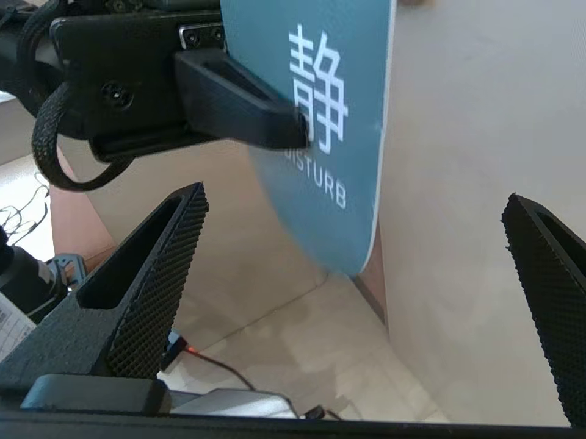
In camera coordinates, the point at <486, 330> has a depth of 503mm.
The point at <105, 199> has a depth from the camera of 732mm.
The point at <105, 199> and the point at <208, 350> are 576mm apart.
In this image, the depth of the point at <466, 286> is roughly 497mm.
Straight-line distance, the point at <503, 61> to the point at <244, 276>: 820mm.
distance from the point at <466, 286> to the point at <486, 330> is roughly 67mm
